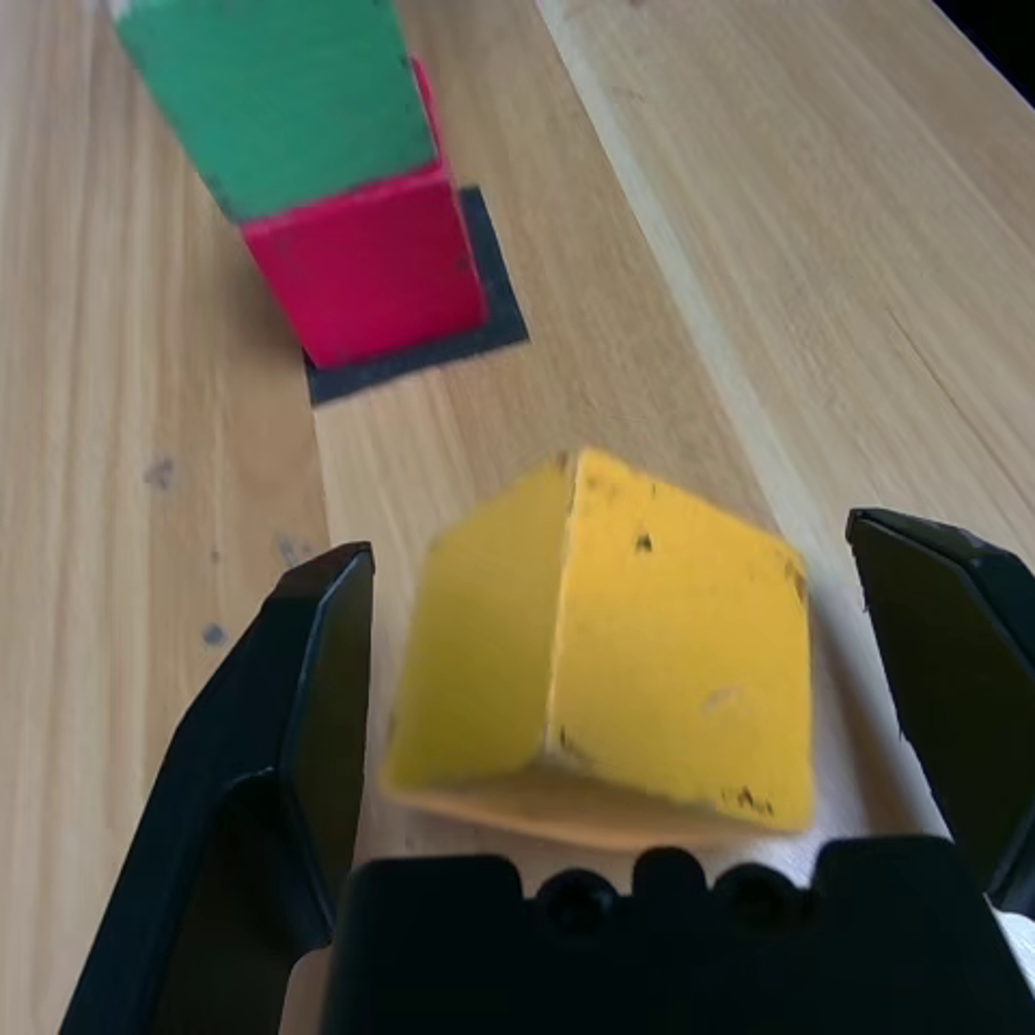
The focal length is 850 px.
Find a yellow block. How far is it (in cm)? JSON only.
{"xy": [606, 684], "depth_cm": 10.4}
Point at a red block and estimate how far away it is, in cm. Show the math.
Pixel: (367, 268)
Opposite edges: (251, 248), (453, 194)
Size in pixels = √((453 − 251)² + (248 − 194)²) = 209 px
Real size ≈ 4.0 cm
Distance = focal length × real size / size in pixels = 850 × 4.0 / 209 = 16.3 cm
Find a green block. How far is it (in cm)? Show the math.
Pixel: (290, 102)
Opposite edges: (168, 118), (404, 48)
Size in pixels = √((404 − 168)² + (118 − 48)²) = 246 px
Real size ≈ 4.0 cm
Distance = focal length × real size / size in pixels = 850 × 4.0 / 246 = 13.8 cm
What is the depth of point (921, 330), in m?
0.167
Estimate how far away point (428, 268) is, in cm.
17.3
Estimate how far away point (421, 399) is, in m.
0.184
